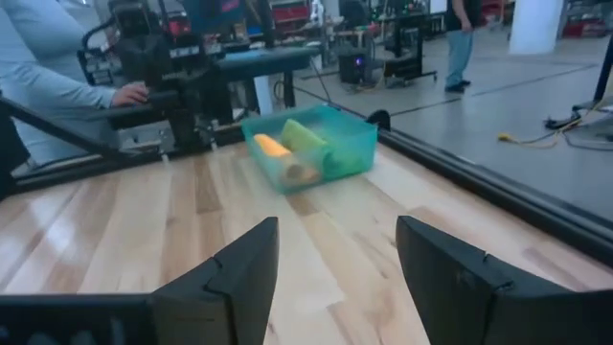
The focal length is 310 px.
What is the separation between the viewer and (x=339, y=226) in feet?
1.288

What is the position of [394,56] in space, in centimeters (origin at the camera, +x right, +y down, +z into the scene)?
(115.7, -154.8, 406.9)

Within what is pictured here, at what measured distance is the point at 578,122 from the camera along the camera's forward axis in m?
2.670

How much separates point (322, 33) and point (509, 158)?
2.617 metres

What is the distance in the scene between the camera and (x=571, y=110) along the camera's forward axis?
2893 mm

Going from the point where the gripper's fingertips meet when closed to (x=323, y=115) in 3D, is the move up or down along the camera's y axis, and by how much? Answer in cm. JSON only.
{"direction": "up", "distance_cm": 15.2}

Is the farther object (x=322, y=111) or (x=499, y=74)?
(x=499, y=74)

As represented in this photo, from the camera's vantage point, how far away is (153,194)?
21.40 inches

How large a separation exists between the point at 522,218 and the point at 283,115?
47.6 centimetres

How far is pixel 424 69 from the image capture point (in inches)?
176.82

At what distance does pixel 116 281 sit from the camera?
35.0cm

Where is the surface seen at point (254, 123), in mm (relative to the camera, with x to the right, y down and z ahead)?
(-109, -107, 655)

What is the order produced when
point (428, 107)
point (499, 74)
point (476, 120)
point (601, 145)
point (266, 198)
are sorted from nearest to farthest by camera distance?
point (266, 198) → point (601, 145) → point (476, 120) → point (428, 107) → point (499, 74)

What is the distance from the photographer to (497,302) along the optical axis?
0.058 m

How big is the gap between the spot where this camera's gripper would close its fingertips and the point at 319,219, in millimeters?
305

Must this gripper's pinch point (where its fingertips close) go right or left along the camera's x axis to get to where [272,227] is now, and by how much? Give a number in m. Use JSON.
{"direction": "left", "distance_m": 0.021}

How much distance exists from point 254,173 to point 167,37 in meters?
0.282

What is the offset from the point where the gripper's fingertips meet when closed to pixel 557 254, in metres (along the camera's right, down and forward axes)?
(0.240, 0.061, 0.196)

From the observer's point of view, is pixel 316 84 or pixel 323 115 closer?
pixel 323 115

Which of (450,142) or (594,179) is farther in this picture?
(450,142)

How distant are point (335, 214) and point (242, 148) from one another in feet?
1.185

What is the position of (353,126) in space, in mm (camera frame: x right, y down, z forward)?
(90, -91, 589)

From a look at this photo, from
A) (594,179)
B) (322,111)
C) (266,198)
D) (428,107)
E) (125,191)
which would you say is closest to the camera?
(266,198)

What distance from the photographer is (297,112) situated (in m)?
0.700

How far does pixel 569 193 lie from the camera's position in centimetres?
176.3

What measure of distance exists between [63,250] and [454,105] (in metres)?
3.734

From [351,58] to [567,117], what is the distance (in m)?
2.376
